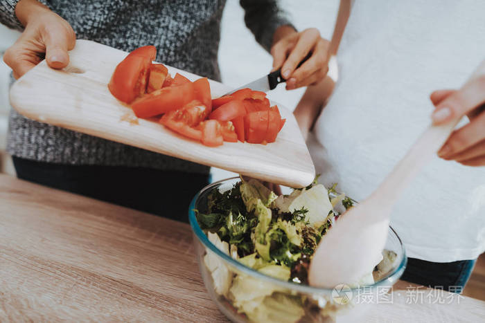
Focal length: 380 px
In the depth comparison of the wooden cutting board and the kitchen knife, the closer one is the wooden cutting board.
The image puts pixel (444, 234) at a depth of 0.517 m.
Looking through the camera, pixel (321, 49) is about 0.571 m away.
Pixel (170, 128) is at a depth of 0.423 m.
A string stretched from the wooden cutting board at (114, 123) to the kitchen knife at (268, 80) would measure 0.240 m.
